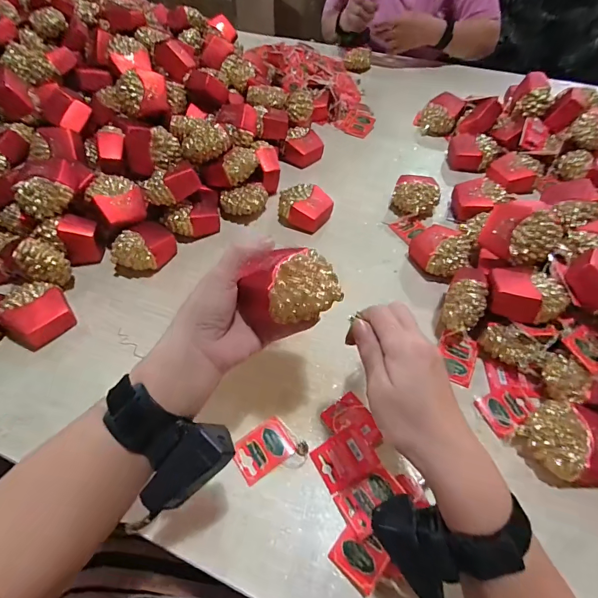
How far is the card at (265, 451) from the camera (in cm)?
38.8
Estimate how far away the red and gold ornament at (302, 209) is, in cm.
58.9
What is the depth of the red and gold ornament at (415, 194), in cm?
59.9
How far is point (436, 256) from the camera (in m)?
0.51
